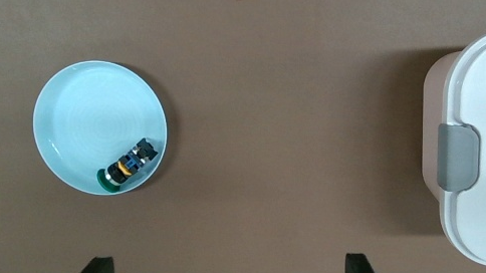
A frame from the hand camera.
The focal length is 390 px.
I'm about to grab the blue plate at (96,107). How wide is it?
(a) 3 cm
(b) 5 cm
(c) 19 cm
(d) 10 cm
c
